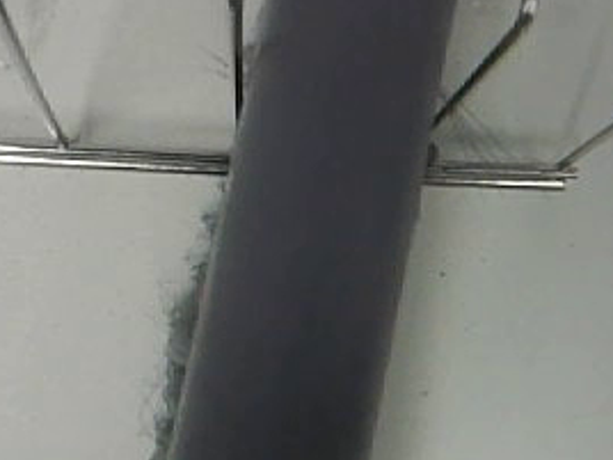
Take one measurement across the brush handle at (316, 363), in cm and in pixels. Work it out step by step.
Physical size ≈ 2.8 cm
Edge pixels: (194, 340), (383, 376)
Size in the image = √((383 − 194)² + (376 − 340)²) = 192 px
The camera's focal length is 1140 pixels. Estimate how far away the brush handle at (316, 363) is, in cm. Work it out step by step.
Distance = focal length × physical size / size in the image = 1140 × 2.8 / 192 = 16.6 cm
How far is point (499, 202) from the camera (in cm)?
27.1
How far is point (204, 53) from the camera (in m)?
0.26
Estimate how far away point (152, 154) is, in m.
0.26
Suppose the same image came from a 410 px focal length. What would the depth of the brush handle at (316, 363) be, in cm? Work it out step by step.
Distance = focal length × physical size / size in the image = 410 × 2.8 / 192 = 6.0 cm
